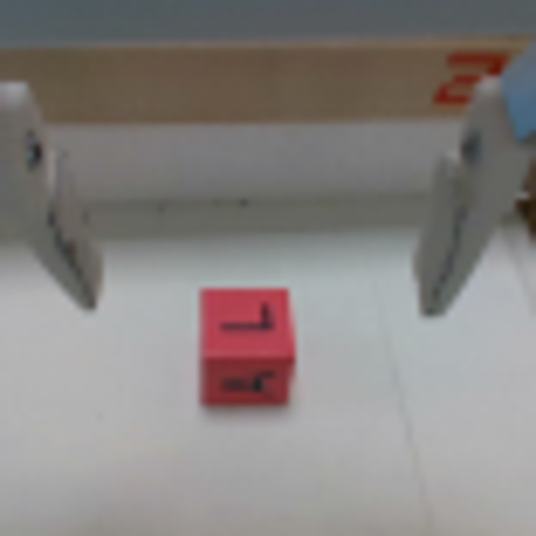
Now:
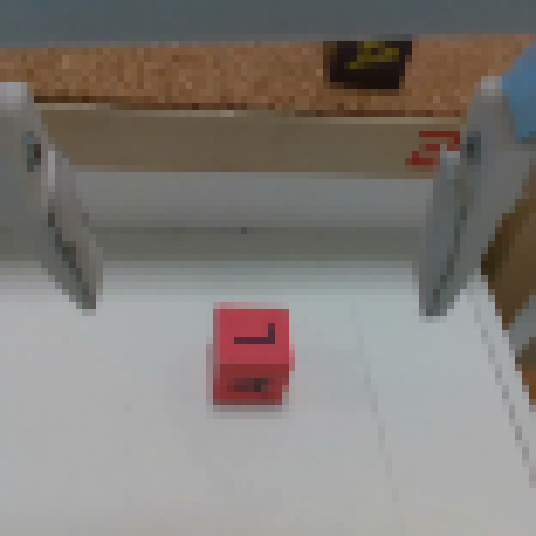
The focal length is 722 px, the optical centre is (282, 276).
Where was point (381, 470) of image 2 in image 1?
[413, 487]
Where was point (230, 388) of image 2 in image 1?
[221, 387]
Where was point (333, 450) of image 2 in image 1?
[351, 462]
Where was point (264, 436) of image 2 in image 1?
[265, 446]
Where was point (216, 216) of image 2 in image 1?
[208, 183]
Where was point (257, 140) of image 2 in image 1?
[244, 77]
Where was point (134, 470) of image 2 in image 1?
[100, 493]
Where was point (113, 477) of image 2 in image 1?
[74, 502]
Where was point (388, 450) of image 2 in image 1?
[421, 460]
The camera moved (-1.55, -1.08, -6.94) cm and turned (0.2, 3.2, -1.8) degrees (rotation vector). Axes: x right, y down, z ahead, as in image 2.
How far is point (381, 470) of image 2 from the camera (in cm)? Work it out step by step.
Match in image 1: (413, 487)
Lens distortion: small
Corrected for the turn = (413, 487) rotated by (-0.2, -3.2, 1.8) degrees = (365, 491)
Parallax in y = 491 - 470 = 21 px
Pixels from centre = 491 - 276 = 215 px
Depth = (focal length * move down - pixels from centre * move ahead) / parallax = (722 * (-1.08) - 215 * (-6.94)) / 21 = (-779.76 - (-1492.1)) / 21 = 712.34 / 21 = 33.9 cm
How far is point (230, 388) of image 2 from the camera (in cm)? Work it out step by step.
Match in image 1: (221, 387)
Lens distortion: small
Corrected for the turn = (221, 387) rotated by (-0.2, -3.2, 1.8) degrees = (177, 388)
Parallax in x = 177 - 230 = -53 px
Pixels from centre = 177 - 282 = -105 px
Depth = (focal length * move right - pixels from centre * move ahead) / parallax = (722 * (-1.55) - (-105) * (-6.94)) / (-53) = (-1119.1 - 728.7) / (-53) = -1847.8 / (-53) = 34.9 cm
